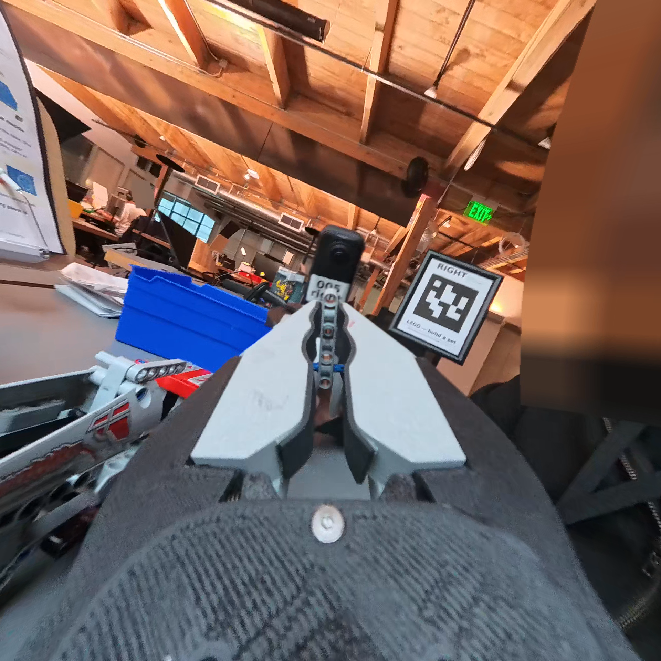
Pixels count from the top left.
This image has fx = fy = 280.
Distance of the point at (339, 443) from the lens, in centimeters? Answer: 35.2 centimeters
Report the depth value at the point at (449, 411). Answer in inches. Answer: 3.0 inches
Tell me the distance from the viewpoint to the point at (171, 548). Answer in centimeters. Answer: 4.7 centimeters
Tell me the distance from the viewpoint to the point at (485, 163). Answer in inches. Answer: 144.8 inches
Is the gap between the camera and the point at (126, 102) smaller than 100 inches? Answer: No
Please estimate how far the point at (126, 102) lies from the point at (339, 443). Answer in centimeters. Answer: 593.3 centimeters
